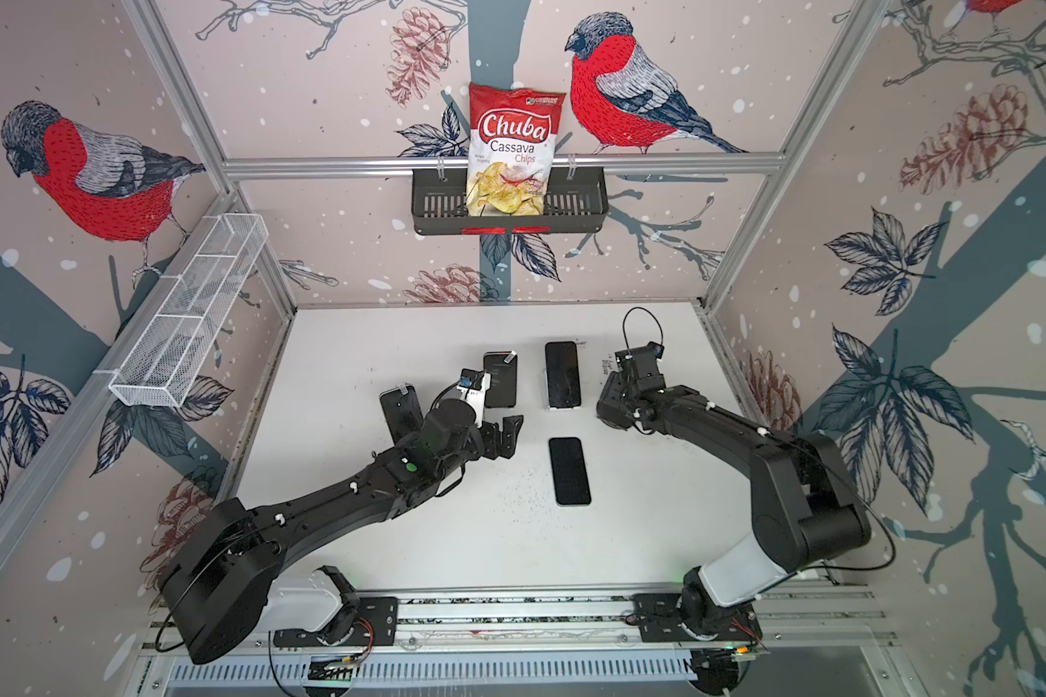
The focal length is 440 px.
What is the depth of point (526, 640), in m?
0.734
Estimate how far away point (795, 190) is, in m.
0.958
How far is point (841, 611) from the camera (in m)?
0.765
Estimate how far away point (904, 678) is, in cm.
70.5
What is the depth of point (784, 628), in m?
0.744
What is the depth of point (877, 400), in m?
0.746
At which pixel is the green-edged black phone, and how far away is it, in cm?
(571, 481), 90.8 cm
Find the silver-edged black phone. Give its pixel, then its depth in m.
(562, 356), 0.975 m
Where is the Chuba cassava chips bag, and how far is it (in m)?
(510, 130), 0.842 m
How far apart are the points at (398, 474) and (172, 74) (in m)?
0.820
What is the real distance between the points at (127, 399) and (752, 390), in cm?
128.3
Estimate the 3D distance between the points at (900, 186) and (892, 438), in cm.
40.1
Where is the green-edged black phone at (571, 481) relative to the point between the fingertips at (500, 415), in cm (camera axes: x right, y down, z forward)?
15.1, 15.1, 9.0
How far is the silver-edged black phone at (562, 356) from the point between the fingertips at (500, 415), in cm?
23.7
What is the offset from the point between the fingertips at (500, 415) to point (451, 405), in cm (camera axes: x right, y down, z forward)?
-8.1, -4.3, -17.6
